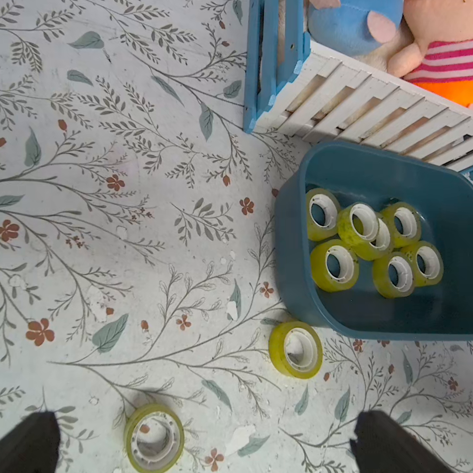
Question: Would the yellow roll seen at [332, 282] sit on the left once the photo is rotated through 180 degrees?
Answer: Yes

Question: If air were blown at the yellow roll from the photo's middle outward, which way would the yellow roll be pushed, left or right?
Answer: Right

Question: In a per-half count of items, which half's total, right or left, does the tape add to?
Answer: Left

